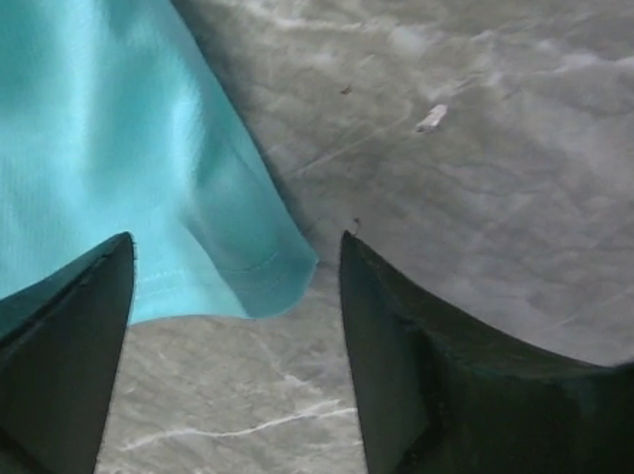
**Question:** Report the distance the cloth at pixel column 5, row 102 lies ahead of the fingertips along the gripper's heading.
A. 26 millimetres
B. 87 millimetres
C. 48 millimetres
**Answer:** A

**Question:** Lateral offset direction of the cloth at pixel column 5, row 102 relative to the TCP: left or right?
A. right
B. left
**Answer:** B

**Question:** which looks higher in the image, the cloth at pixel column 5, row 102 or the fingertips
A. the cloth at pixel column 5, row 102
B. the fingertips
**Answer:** A

